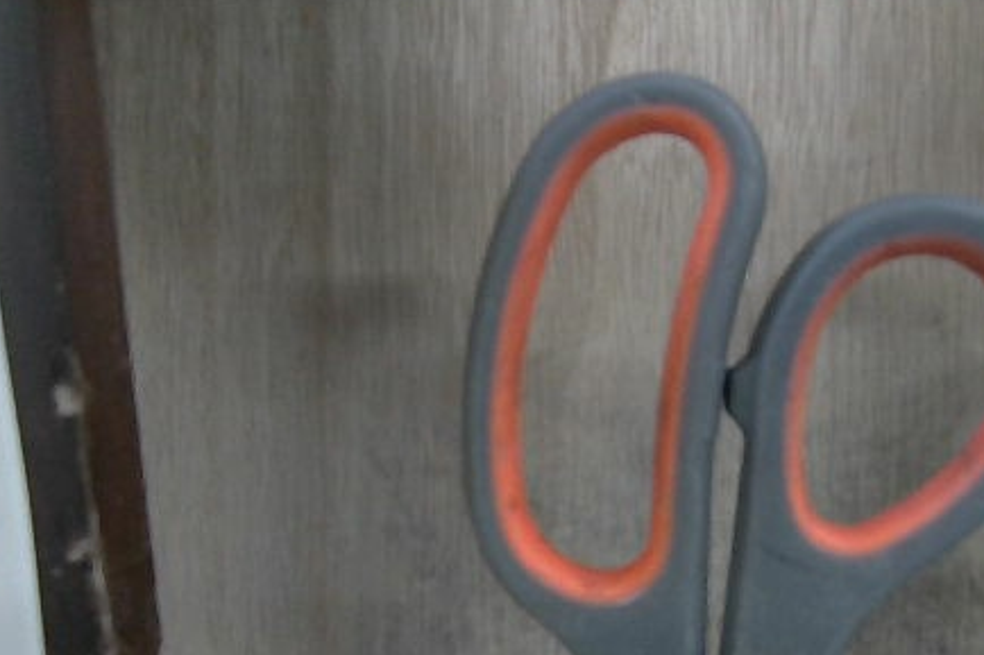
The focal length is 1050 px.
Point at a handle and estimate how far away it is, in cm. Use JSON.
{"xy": [633, 617], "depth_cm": 13.6}
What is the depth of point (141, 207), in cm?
20.2
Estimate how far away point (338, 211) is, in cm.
20.0
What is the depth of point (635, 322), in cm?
19.9
